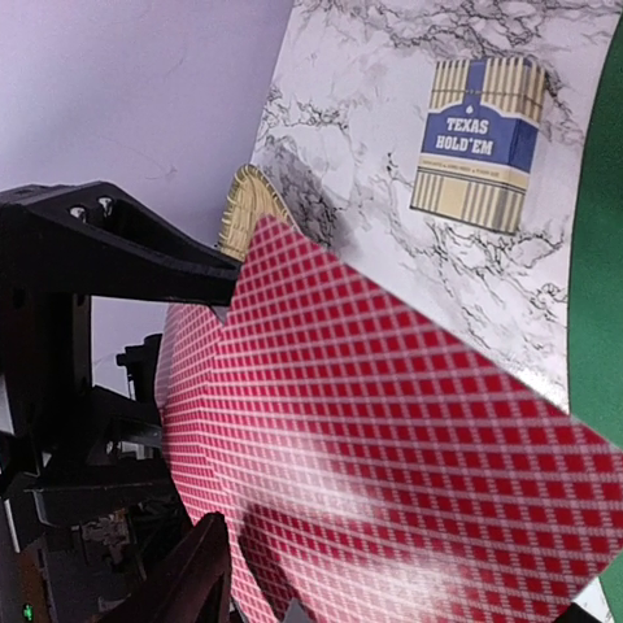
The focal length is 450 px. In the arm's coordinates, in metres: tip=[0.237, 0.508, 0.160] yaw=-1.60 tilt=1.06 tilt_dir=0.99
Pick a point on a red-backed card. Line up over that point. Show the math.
Red-backed card: at (391, 479)
Spot straight below the gripper: (343, 534)
Offset right in the image ≈ 0.030 m
Offset up in the image ≈ 0.025 m
Image right, in the arm's axes = (cos(yaw), sin(yaw)) = (cos(-1.60), sin(-1.60)) = (-0.029, -1.000)
Image up, in the arm's axes = (-sin(yaw), cos(yaw)) = (1.000, -0.029)
Move = offset right × image right + offset up × image up = 0.030 × (-0.029, -1.000) + 0.025 × (1.000, -0.029) = (0.024, -0.031) m
New position = tip + move = (0.237, 0.508) + (0.024, -0.031) = (0.261, 0.477) m
Distance to move = √(0.024² + (-0.031)²) = 0.039 m
Already lined up (within 0.02 m)? 0.039 ≥ 0.02, so no
